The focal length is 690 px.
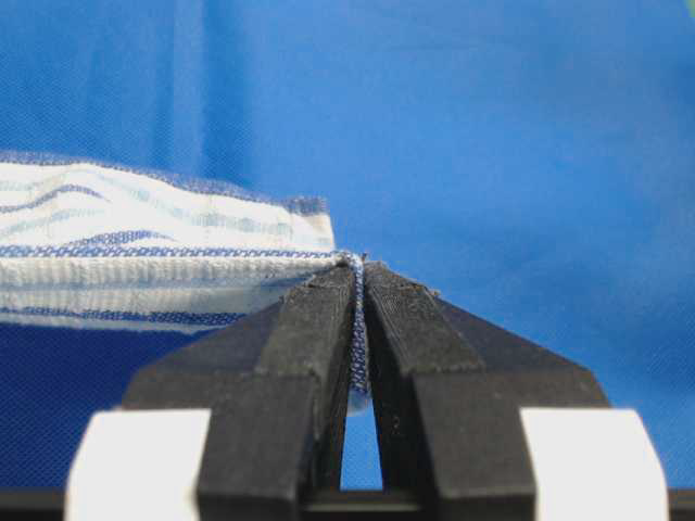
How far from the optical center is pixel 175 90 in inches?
10.73

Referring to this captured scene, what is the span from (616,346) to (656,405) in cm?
2.6

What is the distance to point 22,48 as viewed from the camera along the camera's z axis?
0.867ft

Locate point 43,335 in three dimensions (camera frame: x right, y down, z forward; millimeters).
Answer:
(-96, 26, 226)

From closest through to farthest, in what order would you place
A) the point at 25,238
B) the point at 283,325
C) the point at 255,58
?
1. the point at 283,325
2. the point at 25,238
3. the point at 255,58

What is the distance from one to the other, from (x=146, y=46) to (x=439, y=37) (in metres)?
0.13

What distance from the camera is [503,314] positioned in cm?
27.0

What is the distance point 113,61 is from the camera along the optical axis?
0.27 meters

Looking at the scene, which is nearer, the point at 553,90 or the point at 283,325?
the point at 283,325

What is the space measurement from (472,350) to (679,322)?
0.23 m

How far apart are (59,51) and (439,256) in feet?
0.55

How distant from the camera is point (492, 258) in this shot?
0.28 meters

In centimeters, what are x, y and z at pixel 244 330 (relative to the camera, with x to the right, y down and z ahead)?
(-1.3, 1.1, 10.2)

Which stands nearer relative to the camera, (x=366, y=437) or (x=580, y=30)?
(x=366, y=437)

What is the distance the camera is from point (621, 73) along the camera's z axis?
327 mm

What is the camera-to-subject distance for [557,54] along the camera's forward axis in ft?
1.06

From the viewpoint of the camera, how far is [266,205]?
0.26 m

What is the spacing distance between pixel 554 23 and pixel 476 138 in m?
0.08

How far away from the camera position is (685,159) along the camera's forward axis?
0.32m

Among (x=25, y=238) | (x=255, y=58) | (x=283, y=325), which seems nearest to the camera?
(x=283, y=325)

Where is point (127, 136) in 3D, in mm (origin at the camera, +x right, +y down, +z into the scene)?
(-79, -46, 262)

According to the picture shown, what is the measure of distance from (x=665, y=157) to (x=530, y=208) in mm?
76
